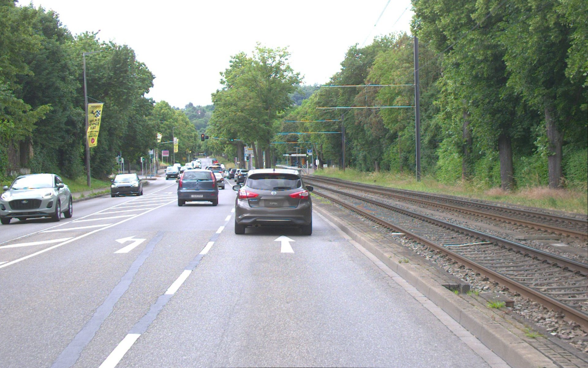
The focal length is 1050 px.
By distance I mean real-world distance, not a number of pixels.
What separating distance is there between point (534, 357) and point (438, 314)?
330 cm

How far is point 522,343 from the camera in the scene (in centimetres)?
834

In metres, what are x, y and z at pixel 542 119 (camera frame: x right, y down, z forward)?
(11.30, -2.73, 47.39)

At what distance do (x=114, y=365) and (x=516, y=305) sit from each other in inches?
200

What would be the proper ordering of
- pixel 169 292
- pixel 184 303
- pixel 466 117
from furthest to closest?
pixel 466 117 → pixel 169 292 → pixel 184 303

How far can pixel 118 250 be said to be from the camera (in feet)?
63.8

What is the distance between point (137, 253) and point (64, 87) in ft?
177

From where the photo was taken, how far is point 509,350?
8.41 meters

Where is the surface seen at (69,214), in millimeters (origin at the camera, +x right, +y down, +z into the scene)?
(-7059, 1068, 33365)

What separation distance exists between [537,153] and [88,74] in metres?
36.9

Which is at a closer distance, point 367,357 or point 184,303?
point 367,357

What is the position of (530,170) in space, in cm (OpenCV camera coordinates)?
(1093, -43, 4801)

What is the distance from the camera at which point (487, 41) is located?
46.9 metres

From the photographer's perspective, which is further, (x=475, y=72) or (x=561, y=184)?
(x=475, y=72)

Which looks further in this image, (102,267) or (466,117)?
(466,117)

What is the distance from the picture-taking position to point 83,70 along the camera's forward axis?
7457 centimetres

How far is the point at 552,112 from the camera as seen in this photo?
46.2m

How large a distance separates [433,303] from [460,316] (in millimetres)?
1288

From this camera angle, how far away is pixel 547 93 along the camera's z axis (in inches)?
1588

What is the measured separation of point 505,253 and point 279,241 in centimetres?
457

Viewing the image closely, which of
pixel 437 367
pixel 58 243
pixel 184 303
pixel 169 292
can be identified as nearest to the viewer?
pixel 437 367

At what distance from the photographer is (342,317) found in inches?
421

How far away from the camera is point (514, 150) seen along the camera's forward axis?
48.9 meters
